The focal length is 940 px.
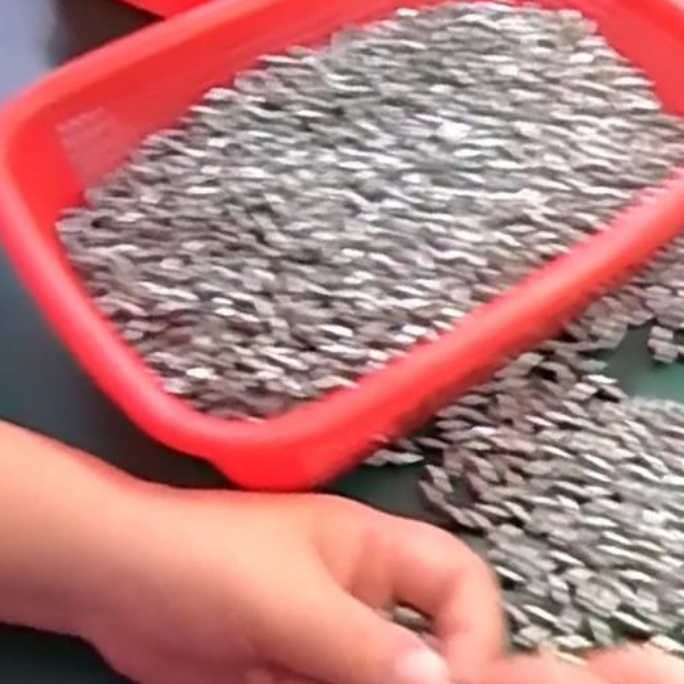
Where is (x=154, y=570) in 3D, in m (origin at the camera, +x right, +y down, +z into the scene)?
(-0.051, 0.062, 0.272)

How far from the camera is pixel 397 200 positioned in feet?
1.228

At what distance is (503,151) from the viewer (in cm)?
38.2

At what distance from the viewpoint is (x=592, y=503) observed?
329 millimetres

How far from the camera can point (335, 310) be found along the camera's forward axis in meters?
0.345

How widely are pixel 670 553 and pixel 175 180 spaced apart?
23.6 cm

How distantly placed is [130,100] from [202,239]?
0.077 meters

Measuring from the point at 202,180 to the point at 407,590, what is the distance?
0.610 feet

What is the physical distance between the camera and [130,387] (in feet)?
0.943

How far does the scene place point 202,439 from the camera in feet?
0.910

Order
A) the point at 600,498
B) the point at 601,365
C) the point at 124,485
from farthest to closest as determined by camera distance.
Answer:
the point at 601,365 → the point at 600,498 → the point at 124,485

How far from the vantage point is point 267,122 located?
1.301 feet

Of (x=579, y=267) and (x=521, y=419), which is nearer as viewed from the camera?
(x=579, y=267)

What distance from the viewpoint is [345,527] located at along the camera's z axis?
0.916 feet

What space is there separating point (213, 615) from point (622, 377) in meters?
0.182

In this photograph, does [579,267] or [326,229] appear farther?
[326,229]

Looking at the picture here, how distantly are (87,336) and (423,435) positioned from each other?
0.410 feet

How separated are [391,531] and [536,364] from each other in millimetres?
115

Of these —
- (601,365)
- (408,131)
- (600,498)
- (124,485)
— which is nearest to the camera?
(124,485)

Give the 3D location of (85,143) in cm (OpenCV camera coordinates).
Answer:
(-10.6, -8.3, 39.6)

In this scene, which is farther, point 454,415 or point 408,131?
point 408,131

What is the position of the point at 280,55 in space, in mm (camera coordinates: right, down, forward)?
(-28, -130, 418)

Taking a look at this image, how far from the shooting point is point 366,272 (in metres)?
0.352
